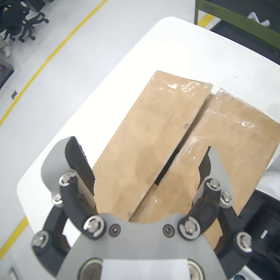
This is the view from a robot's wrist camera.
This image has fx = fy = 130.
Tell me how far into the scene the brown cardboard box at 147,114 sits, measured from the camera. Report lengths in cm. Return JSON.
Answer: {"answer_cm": 23.1}
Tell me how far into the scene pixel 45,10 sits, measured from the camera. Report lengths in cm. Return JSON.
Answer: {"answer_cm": 214.6}
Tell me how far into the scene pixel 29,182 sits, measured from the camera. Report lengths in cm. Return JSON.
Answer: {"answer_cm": 50.9}
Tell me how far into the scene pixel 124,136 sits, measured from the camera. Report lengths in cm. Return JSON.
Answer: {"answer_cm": 23.6}
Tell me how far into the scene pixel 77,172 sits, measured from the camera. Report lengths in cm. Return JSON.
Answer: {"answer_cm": 8.5}
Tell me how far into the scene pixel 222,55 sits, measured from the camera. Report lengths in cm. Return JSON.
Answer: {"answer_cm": 38.5}
